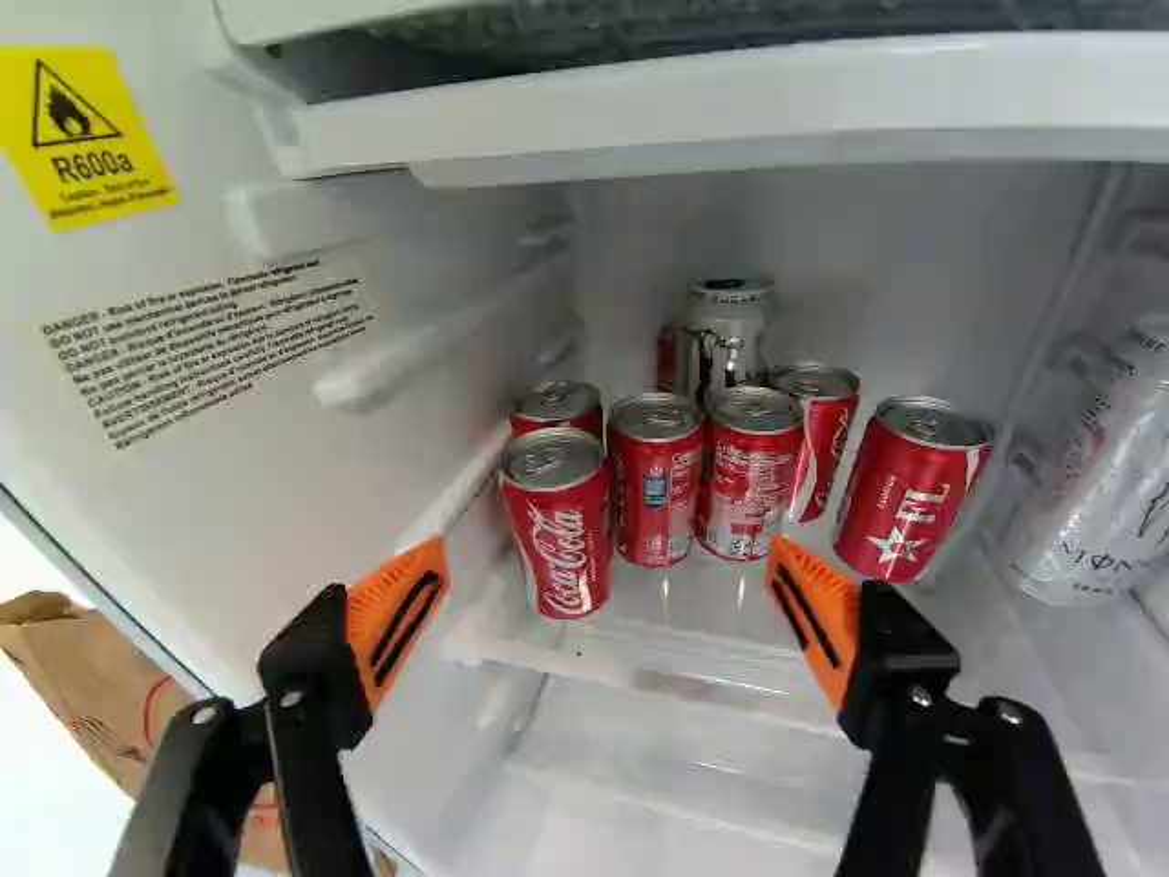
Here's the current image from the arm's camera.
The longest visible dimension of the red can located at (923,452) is 11 centimetres.
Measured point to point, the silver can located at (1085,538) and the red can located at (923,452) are 10 centimetres apart.
